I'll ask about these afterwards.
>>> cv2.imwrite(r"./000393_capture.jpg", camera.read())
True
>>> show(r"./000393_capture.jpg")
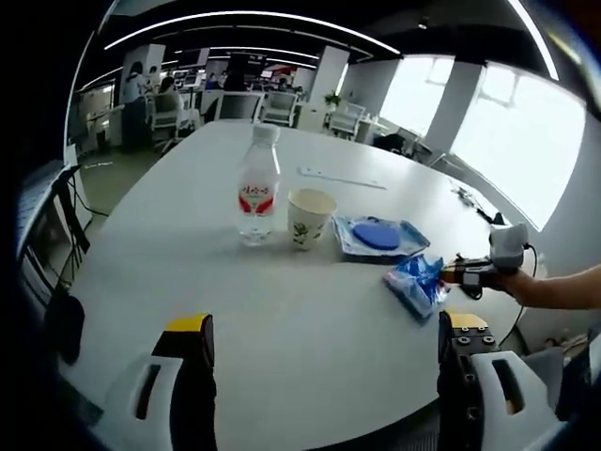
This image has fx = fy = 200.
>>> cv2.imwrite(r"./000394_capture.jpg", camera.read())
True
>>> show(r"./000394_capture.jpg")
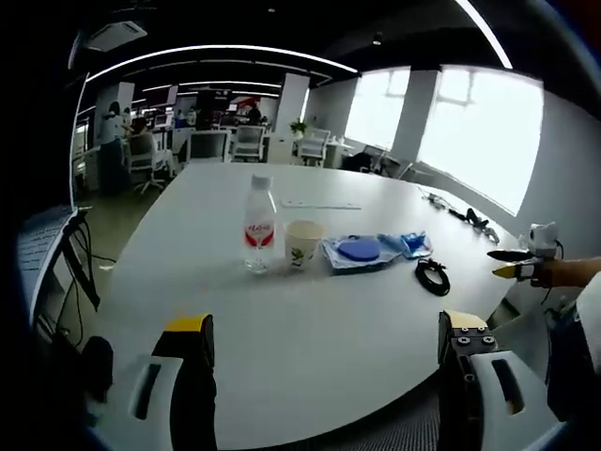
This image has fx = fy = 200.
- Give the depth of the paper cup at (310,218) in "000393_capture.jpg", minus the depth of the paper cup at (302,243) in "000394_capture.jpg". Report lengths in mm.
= -68
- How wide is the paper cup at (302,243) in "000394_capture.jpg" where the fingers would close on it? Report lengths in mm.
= 62
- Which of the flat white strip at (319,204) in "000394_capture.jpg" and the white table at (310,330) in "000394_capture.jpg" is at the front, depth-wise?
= white table
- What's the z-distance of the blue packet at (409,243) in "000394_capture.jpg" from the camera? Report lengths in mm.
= 515
